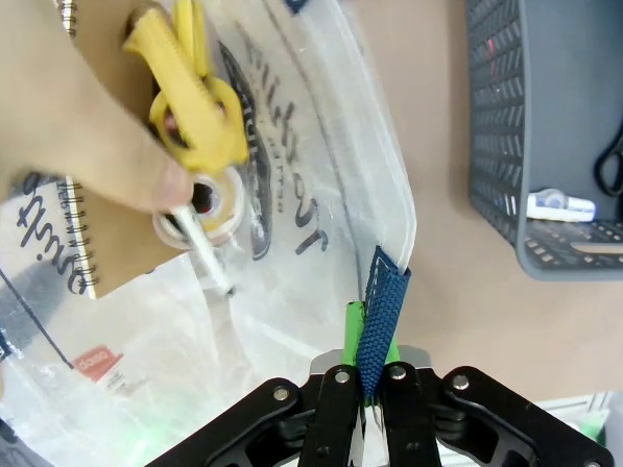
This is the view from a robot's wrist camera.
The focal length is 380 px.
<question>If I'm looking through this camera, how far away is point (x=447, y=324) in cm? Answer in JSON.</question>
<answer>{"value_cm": 32.7}</answer>
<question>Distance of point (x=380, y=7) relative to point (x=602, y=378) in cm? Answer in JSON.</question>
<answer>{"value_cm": 44.9}</answer>
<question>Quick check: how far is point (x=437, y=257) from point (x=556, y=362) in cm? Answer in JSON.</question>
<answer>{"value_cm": 18.2}</answer>
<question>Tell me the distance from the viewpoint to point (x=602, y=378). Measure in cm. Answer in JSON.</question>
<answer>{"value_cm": 31.6}</answer>
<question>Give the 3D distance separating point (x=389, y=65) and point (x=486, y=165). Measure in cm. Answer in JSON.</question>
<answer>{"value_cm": 12.0}</answer>
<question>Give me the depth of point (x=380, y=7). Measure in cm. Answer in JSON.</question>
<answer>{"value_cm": 28.2}</answer>
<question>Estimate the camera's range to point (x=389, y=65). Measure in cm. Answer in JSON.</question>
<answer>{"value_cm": 29.1}</answer>
